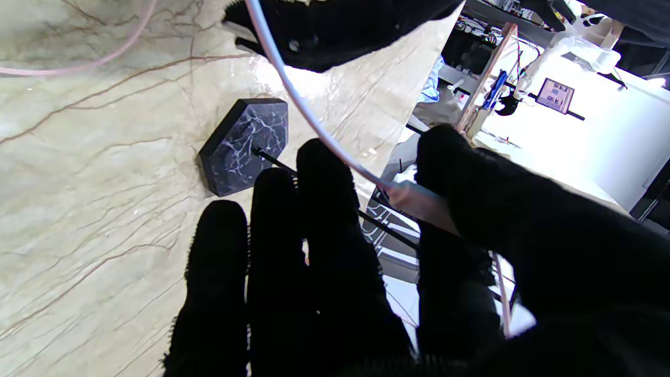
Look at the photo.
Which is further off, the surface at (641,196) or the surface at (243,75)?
the surface at (641,196)
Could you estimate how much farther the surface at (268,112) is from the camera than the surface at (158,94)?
8.2 cm
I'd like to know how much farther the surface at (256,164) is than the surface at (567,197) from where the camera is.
26.1 cm
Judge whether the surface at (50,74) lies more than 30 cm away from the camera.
nope
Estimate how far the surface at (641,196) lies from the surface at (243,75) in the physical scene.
427.4 cm
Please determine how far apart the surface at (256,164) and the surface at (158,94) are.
11.7 cm
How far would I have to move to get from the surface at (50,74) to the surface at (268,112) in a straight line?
15.5 cm
